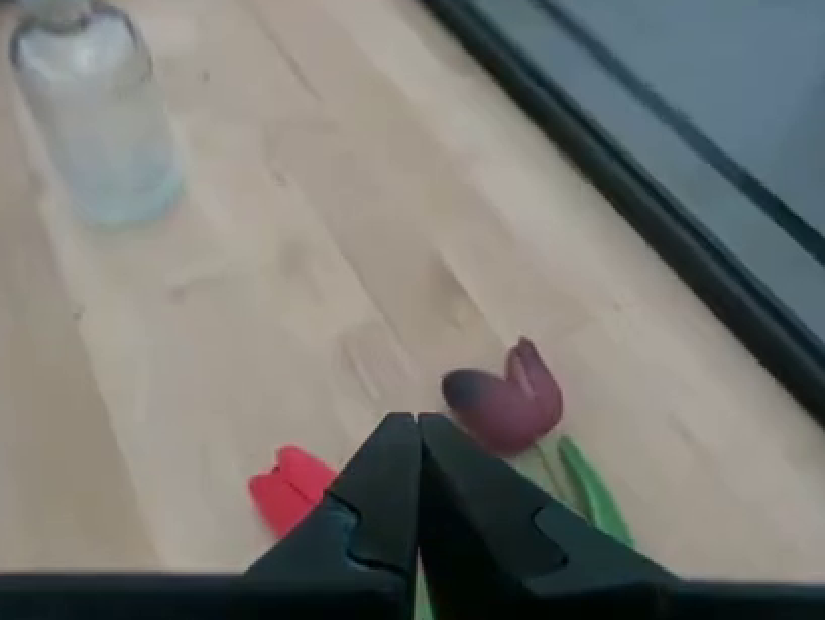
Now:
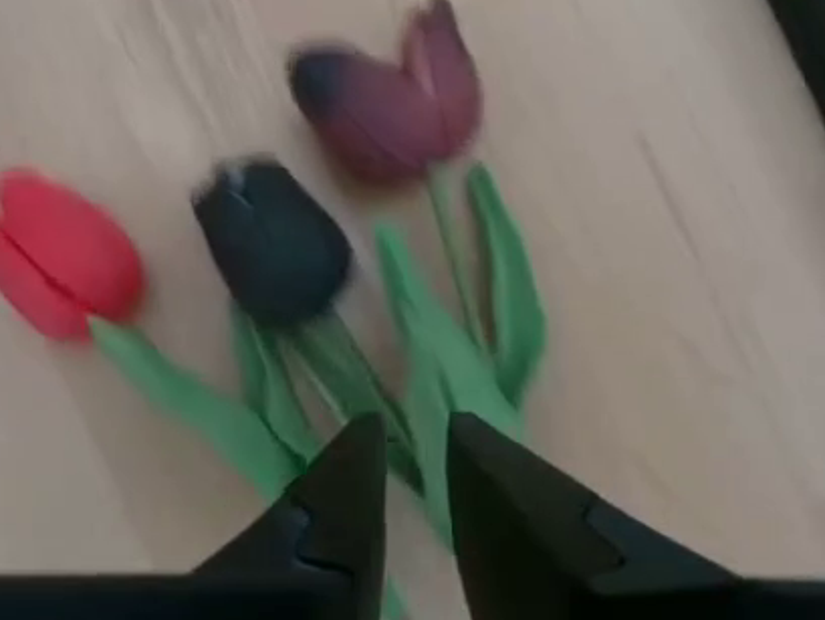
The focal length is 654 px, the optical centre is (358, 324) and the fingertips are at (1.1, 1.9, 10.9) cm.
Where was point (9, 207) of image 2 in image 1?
[285, 465]
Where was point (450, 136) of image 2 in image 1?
[546, 417]
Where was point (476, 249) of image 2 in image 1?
[572, 483]
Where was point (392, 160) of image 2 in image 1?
[512, 430]
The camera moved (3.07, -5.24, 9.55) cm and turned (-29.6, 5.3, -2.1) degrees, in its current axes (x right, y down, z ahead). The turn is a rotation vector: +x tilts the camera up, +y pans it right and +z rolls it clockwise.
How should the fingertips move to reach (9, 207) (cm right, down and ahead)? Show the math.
Same point in image 1: (285, 465)
Lens distortion: small
Corrected for the turn = (285, 465) rotated by (29.6, -5.3, 2.1) degrees = (220, 114)
Disparity in x = 220 - 9 = 211 px
Pixels from centre = 220 - 358 = -138 px
Depth = (focal length * move right - pixels from centre * move ahead) / disparity = (654 * 3.07 - (-138) * 9.55) / 211 = (2007.78 - (-1317.9)) / 211 = 3325.68 / 211 = 15.8 cm
Right of the camera = (x - centre x) * depth / focal length = (9 - 358) * 15.8 / 654 = -8.4 cm
Down from the camera = (y - centre y) * depth / focal length = (207 - 324) * 15.8 / 654 = -2.8 cm
Offset = (right, down, depth) - fingertips = (-8.4, -2.8, 15.8) - (1.1, 1.9, 10.9) = (-9.5, -4.7, 4.9) cm
Would closing now pinch that exact spot? no
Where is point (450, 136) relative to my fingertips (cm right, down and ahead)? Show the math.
Same point in image 1: (546, 417)
Lens distortion: small
Corrected for the turn = (546, 417) rotated by (29.6, -5.3, 2.1) degrees = (493, 74)
Disparity in y = 74 - 136 = -62 px
Pixels from centre = 74 - 324 = -250 px
Depth = (focal length * move down - pixels from centre * move ahead) / disparity = (654 * (-5.24) - (-250) * 9.55) / (-62) = (-3426.96 - (-2387.5)) / (-62) = -1039.46 / (-62) = 16.8 cm
Right of the camera = (x - centre x) * depth / focal length = (450 - 358) * 16.8 / 654 = 2.4 cm
Down from the camera = (y - centre y) * depth / focal length = (136 - 324) * 16.8 / 654 = -4.8 cm
Offset = (right, down, depth) - fingertips = (2.4, -4.8, 16.8) - (1.1, 1.9, 10.9) = (1.3, -6.7, 5.9) cm
Would closing now pinch that exact spot? no
